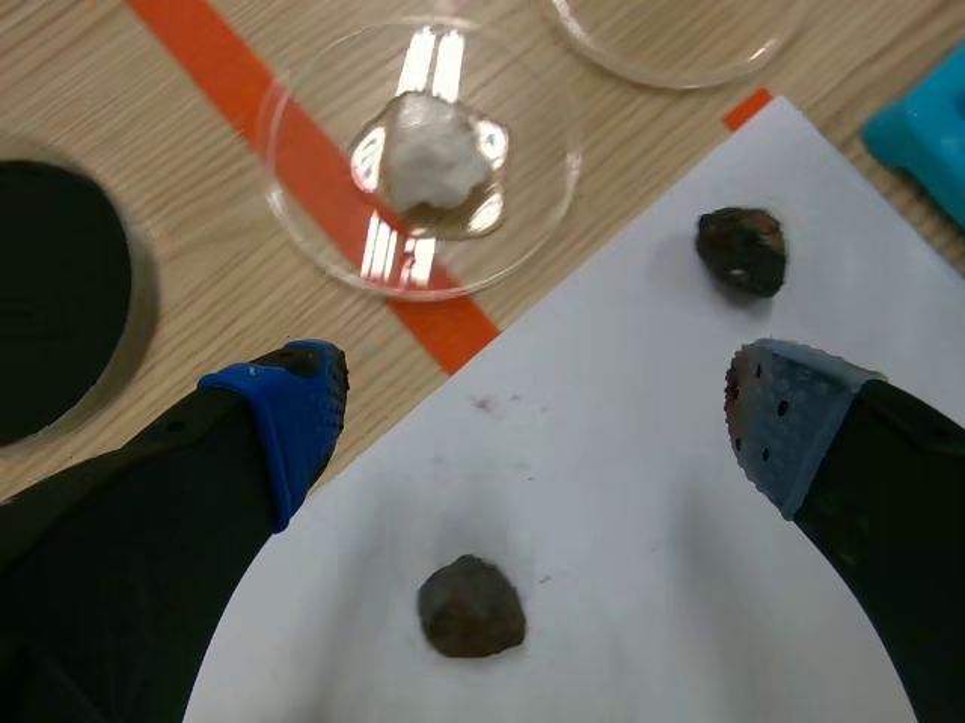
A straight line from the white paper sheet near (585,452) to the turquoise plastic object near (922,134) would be 13.2 centimetres long.
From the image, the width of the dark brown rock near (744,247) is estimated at 2.3 centimetres.
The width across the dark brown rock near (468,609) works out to 2.4 centimetres.
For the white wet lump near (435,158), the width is 2.5 centimetres.
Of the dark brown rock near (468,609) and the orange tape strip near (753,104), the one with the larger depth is the orange tape strip.
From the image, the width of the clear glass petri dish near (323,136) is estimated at 9.0 centimetres.
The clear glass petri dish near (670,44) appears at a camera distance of 18.5 centimetres.
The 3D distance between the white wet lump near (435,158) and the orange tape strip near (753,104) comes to 10.3 centimetres.
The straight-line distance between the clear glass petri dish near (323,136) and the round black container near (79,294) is 8.2 centimetres.
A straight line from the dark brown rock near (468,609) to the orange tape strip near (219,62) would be 17.4 centimetres long.
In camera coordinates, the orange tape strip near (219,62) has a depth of 17.9 centimetres.
